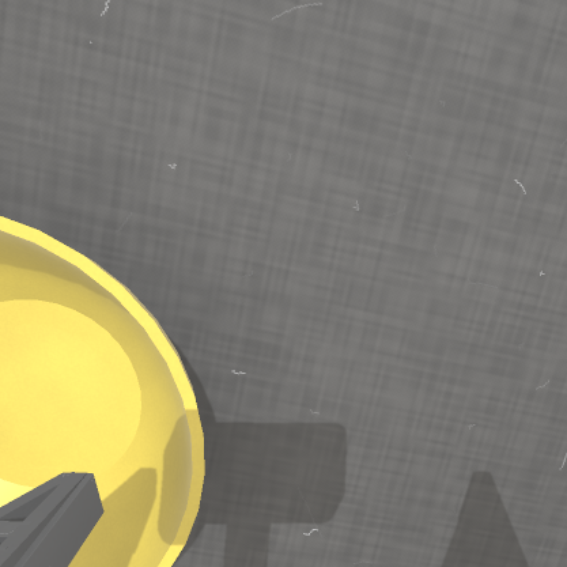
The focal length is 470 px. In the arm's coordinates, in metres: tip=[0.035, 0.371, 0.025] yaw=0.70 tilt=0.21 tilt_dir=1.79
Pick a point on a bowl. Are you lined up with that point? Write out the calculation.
Bowl: pixel (49, 405)
Going straight down, the gripper lands at: (346, 376)
Offset right in the picture ~ -0.094 m
Offset up in the picture ~ -0.006 m
Picture right, in the arm's axes = (cos(yaw), sin(yaw)) = (cos(0.70), sin(0.70)) = (0.765, 0.644)
Picture up, in the arm's axes = (-sin(yaw), cos(yaw)) = (-0.644, 0.765)
Move = offset right * picture right + offset up * picture up = -0.094 * (0.765, 0.644) + (-0.006) * (-0.644, 0.765) = (-0.068, -0.065) m
New position = tip + move = (0.035, 0.371) + (-0.068, -0.065) = (-0.033, 0.306) m
Distance to move = sqrt((-0.068)**2 + (-0.065)**2) = 0.094 m
Lined up (within 0.02 m)? 0.094 >= 0.02, so no
